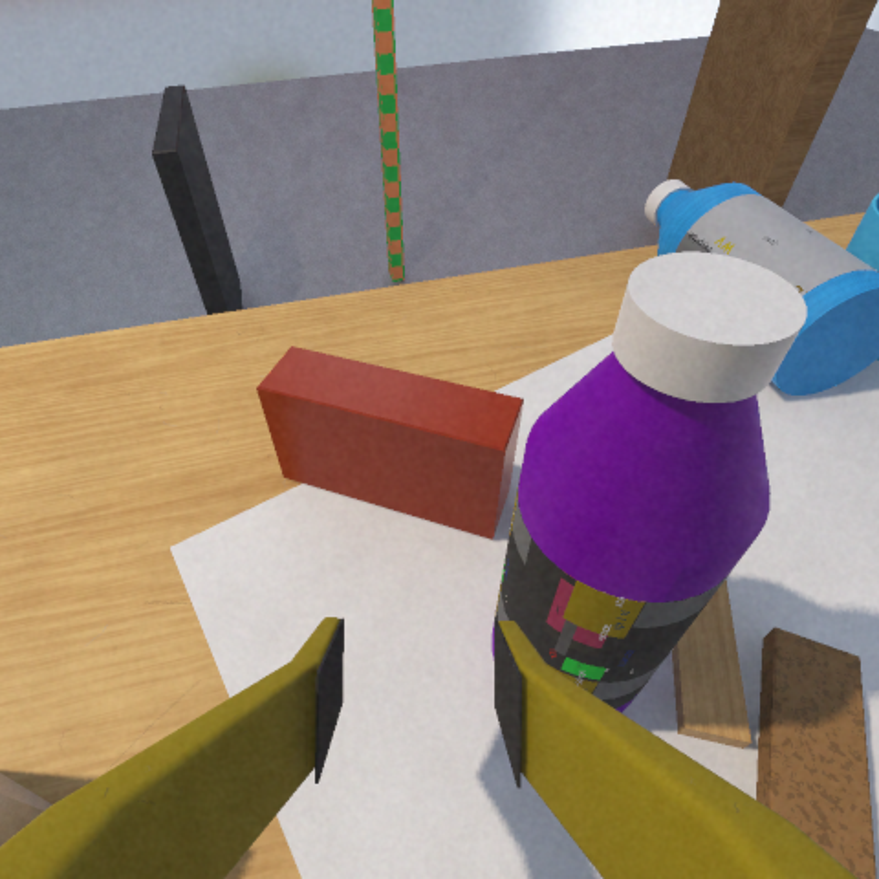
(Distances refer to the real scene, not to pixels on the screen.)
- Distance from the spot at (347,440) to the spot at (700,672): 15.9 centimetres
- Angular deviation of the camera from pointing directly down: 43°
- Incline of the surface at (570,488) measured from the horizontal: 64°
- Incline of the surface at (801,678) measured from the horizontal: 0°
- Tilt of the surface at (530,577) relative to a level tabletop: 90°
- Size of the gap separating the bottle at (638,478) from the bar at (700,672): 1.1 centimetres
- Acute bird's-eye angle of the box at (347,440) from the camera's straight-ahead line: 72°
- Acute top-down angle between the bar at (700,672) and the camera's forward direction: 11°
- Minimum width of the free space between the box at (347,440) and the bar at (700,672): 7.1 centimetres
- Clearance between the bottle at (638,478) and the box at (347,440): 2.6 centimetres
